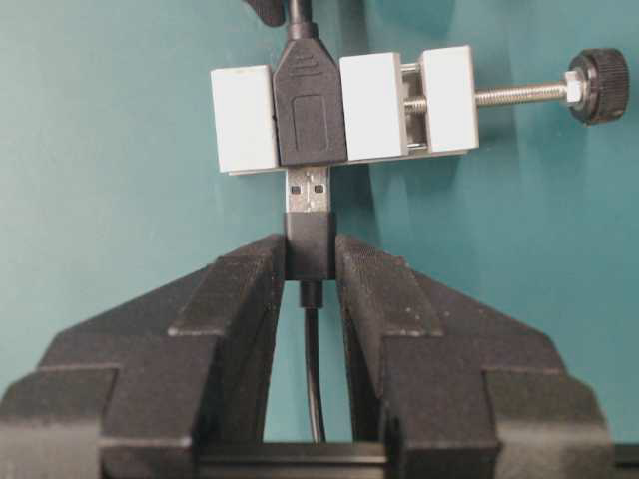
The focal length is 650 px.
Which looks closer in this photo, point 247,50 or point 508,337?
point 508,337

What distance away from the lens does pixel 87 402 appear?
7.0cm

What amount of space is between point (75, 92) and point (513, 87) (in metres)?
0.110

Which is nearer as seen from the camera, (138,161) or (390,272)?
(390,272)

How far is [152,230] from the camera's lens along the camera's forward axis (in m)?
0.171

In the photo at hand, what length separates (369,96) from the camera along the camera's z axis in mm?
146

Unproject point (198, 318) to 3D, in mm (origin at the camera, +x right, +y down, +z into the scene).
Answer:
(-16, 10, 91)

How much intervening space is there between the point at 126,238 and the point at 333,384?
0.068m

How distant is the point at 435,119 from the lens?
14.9 centimetres

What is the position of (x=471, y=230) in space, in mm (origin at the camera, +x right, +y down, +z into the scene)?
(40, -5, 168)

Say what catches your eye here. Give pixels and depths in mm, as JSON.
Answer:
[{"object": "grey metal plug", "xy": [309, 190], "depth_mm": 168}, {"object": "female connector", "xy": [311, 111], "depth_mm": 147}]

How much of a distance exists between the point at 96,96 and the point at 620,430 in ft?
0.534

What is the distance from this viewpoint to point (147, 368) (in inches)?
2.99

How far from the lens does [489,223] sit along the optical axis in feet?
0.550

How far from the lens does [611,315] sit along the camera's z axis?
0.168 m

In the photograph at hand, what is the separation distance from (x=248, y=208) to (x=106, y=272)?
42 millimetres

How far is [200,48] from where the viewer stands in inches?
6.54

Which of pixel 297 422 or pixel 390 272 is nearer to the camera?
pixel 390 272
